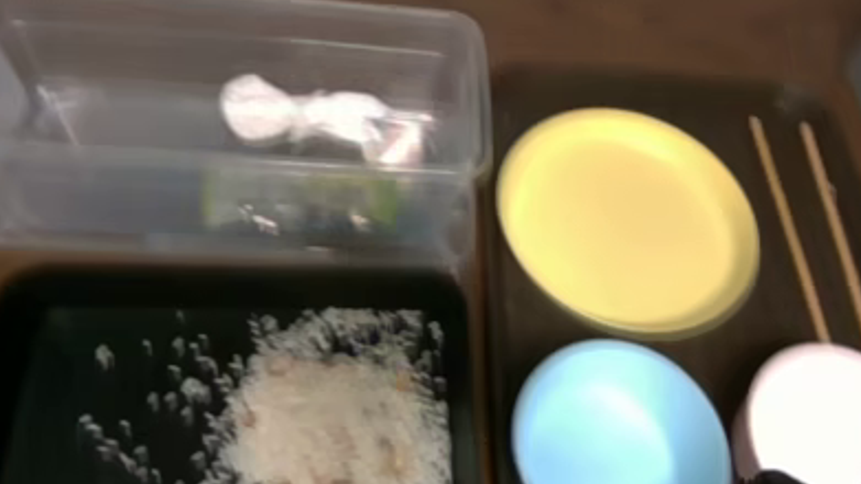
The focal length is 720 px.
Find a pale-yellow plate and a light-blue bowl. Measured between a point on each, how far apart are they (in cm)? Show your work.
Pale-yellow plate: at (630, 227), depth ≈ 51.2 cm
Light-blue bowl: at (619, 447), depth ≈ 42.3 cm
Offset in the image plane ≈ 13.8 cm
Depth offset = 51.2 - 42.3 = 8.9 cm
Total distance = sqrt(offset in the image plane^2 + depth offset^2) = sqrt(13.8^2 + 8.9^2) = 16.4 cm
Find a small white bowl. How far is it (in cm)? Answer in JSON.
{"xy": [835, 423], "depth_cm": 44.0}
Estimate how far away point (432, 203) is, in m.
0.450
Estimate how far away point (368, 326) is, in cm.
45.1
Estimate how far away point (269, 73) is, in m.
0.505
